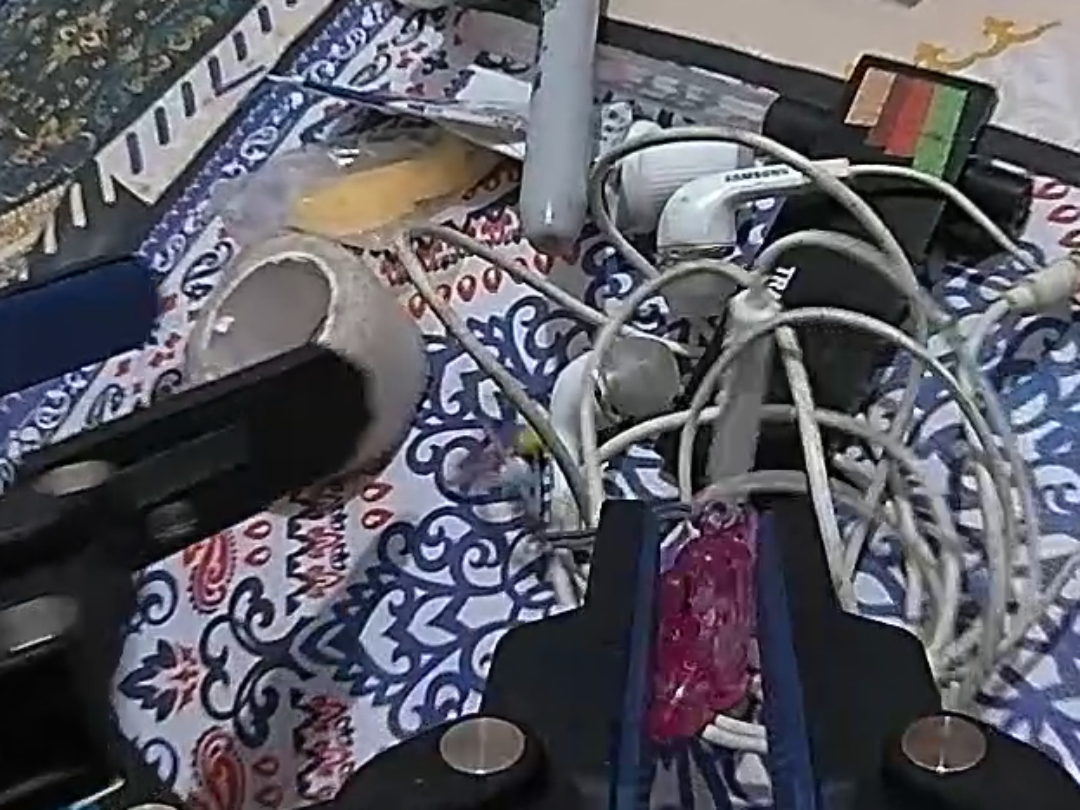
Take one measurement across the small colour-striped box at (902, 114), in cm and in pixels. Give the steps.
Actual size ≈ 2.3 cm
Edge pixels: (844, 100), (981, 135)
Size in the image = √((981 - 844)² + (135 - 100)²) = 141 px
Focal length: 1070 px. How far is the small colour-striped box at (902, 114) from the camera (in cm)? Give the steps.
Distance = focal length · actual size / size in the image = 1070 · 2.3 / 141 = 17.5 cm
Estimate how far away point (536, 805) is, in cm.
7.3
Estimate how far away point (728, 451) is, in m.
0.144
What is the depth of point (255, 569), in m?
0.171
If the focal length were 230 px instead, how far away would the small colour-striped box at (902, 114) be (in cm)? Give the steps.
Distance = focal length · actual size / size in the image = 230 · 2.3 / 141 = 3.8 cm
